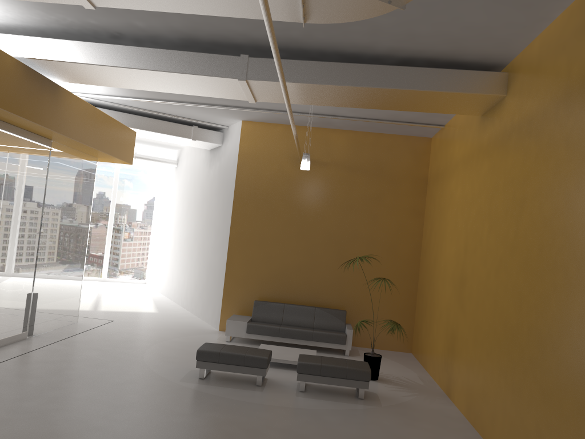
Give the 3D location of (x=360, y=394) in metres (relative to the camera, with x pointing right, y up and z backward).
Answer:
(0.92, -2.37, -6.88)

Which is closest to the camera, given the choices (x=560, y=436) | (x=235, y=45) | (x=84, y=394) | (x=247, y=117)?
(x=560, y=436)

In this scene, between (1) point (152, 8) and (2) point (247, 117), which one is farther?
(2) point (247, 117)

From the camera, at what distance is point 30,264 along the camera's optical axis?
818cm

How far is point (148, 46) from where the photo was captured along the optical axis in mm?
6987

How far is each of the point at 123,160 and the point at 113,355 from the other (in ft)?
13.5

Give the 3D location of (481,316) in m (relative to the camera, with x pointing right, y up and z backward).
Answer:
(2.36, -1.21, -6.34)

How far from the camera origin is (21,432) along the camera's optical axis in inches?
185

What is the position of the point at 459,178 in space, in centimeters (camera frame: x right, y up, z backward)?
(266, 65, -807)

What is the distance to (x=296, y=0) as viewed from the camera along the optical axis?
4384mm

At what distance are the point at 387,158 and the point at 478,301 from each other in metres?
4.78

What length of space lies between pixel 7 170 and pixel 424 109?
238 inches

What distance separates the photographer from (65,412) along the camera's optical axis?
209 inches

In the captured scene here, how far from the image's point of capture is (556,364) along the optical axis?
4294mm

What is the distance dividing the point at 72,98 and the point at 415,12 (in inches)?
216

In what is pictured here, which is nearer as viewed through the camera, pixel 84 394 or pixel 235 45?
pixel 84 394

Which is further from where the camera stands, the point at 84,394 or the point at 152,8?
the point at 84,394

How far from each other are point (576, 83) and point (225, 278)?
25.5 feet

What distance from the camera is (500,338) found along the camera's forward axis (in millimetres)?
5622

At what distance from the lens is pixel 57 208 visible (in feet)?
28.9

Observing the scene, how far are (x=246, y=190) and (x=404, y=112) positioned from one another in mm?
3711

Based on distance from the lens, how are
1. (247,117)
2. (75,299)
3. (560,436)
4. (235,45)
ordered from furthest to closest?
(247,117)
(75,299)
(235,45)
(560,436)

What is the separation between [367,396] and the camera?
23.1 feet
